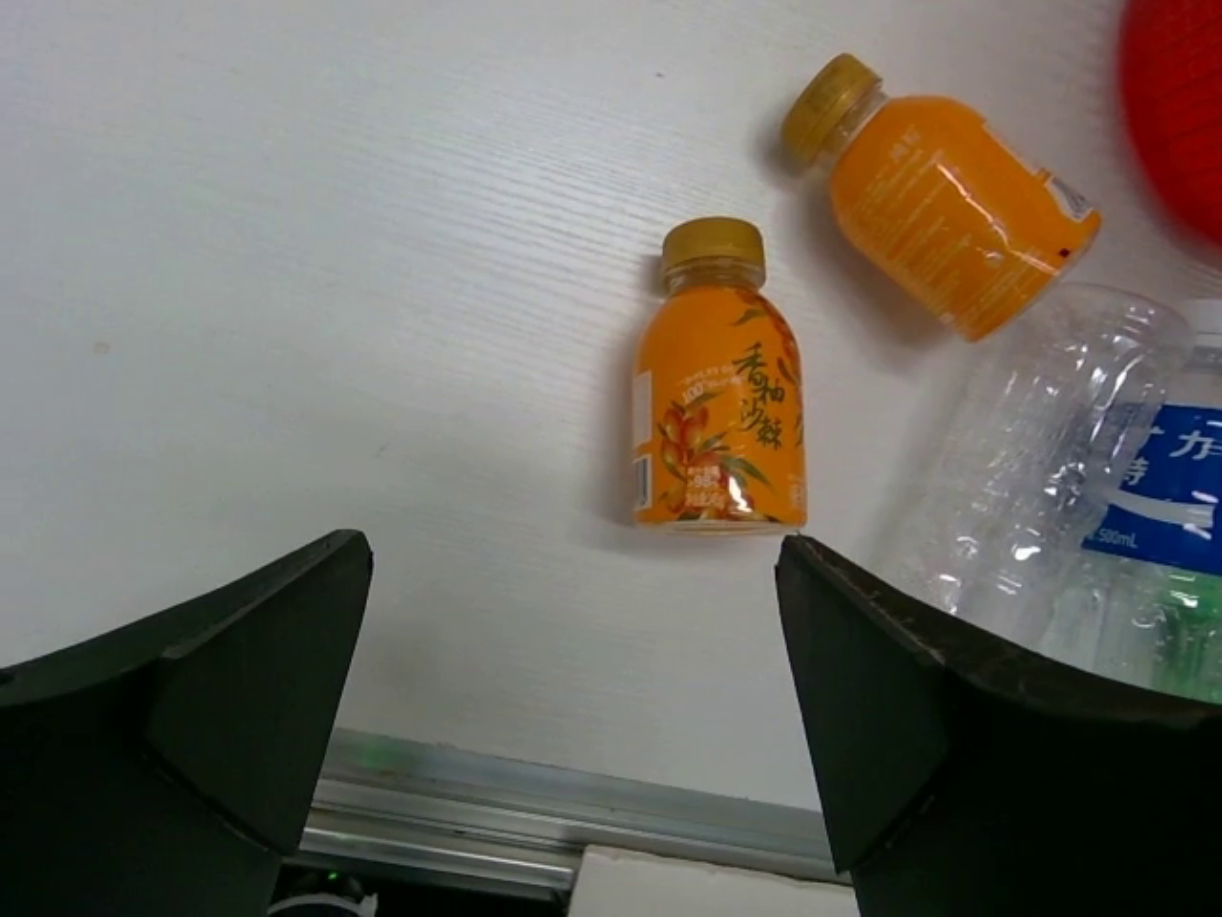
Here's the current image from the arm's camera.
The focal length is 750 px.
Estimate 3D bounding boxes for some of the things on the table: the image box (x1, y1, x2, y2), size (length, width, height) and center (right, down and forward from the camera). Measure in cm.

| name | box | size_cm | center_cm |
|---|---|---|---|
| orange bottle | [632, 218, 806, 533] | [10.9, 5.5, 7.6] | [3.4, -3.2, 28.0] |
| orange bottle | [781, 53, 1102, 340] | [10.9, 5.7, 7.1] | [11.4, -10.3, 29.2] |

